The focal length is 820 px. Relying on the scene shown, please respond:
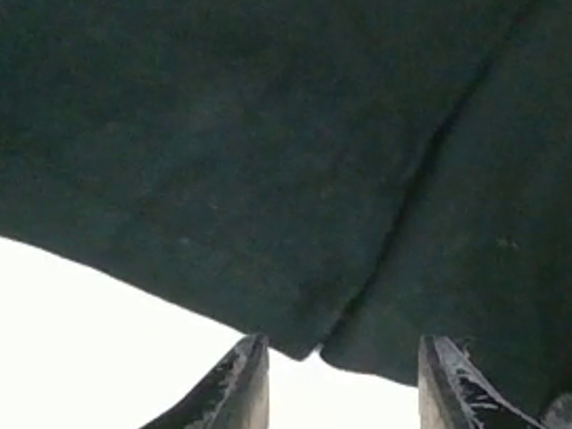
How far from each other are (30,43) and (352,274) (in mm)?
103

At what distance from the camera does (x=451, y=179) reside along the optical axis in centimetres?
23.0

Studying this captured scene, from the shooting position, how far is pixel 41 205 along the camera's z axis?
0.648 feet

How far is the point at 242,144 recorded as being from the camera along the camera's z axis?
0.686ft

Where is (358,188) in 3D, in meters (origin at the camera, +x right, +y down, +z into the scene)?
(0.019, -0.007, 0.223)

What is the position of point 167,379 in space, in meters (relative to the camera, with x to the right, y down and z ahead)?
(-0.034, 0.047, 0.238)

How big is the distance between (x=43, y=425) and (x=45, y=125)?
0.296 feet

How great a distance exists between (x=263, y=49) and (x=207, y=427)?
0.398 ft

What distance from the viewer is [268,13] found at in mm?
200

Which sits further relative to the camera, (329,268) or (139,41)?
(329,268)

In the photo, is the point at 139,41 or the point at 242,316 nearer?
the point at 139,41

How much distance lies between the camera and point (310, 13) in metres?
0.20

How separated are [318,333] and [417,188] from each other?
0.165 ft

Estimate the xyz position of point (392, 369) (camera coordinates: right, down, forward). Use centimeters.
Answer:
(3.3, 4.8, 25.1)

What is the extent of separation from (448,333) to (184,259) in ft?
0.29

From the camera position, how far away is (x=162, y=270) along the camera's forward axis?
0.21 m

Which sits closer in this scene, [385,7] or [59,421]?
[385,7]

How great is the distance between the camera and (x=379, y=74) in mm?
213

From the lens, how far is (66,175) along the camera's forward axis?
197 mm

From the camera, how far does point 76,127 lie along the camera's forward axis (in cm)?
19.5
